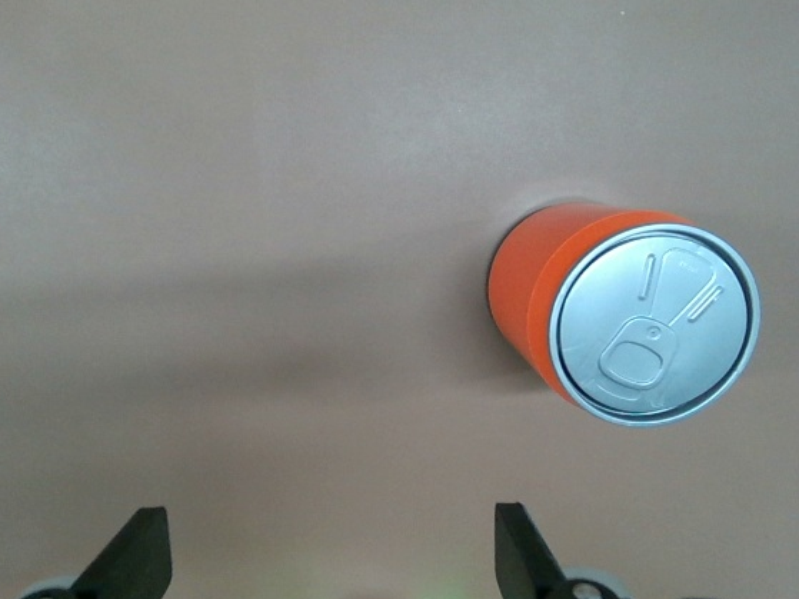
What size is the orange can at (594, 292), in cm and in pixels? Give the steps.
True span ≈ 25.3 cm
Endpoints: (502, 243), (742, 371)
Span in the image = √((742 − 502)² + (371 − 243)²) = 272 px
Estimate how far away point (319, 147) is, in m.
0.60
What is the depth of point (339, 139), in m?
0.60
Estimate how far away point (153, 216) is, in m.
0.63
